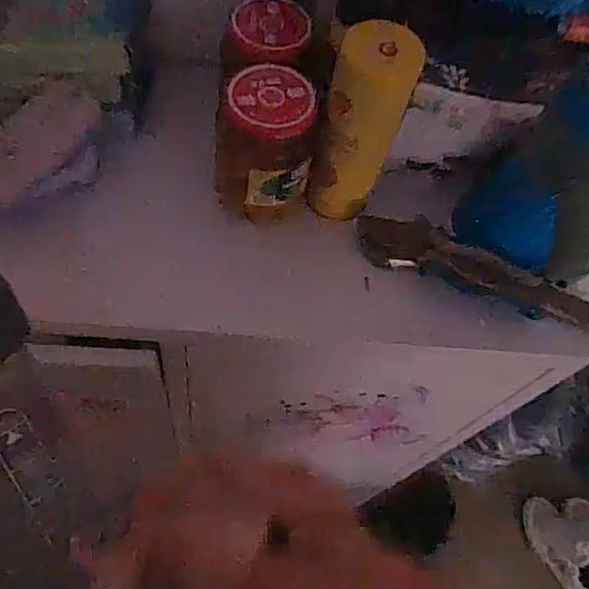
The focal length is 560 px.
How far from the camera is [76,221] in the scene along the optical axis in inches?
23.93

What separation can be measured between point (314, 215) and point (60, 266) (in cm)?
28.1

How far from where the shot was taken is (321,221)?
60.2cm

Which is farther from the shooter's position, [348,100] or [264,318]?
[264,318]

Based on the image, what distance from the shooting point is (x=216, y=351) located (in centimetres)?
69.2

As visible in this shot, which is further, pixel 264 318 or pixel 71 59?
pixel 264 318

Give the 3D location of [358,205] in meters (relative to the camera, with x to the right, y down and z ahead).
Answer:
(0.064, -0.090, 0.588)

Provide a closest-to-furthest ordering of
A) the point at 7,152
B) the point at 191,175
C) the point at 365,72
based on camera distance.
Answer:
the point at 365,72, the point at 7,152, the point at 191,175

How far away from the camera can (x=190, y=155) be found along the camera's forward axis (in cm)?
65.2

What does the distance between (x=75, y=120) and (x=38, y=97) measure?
0.04m

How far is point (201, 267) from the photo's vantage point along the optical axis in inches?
26.54

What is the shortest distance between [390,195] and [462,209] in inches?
3.09

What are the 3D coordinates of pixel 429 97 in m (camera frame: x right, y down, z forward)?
(0.133, -0.196, 0.590)

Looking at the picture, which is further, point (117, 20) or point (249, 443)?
point (249, 443)

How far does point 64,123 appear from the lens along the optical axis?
0.59 metres

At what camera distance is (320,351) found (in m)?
0.68

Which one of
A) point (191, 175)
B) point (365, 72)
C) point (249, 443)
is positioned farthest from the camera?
point (249, 443)

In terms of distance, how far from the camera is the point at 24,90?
0.57m

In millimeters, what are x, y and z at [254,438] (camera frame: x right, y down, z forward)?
(-53, 188, 729)

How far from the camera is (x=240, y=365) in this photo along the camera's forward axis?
70.1 cm

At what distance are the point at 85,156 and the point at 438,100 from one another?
1.220ft

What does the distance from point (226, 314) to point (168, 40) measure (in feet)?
1.02

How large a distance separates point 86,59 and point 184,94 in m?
0.11
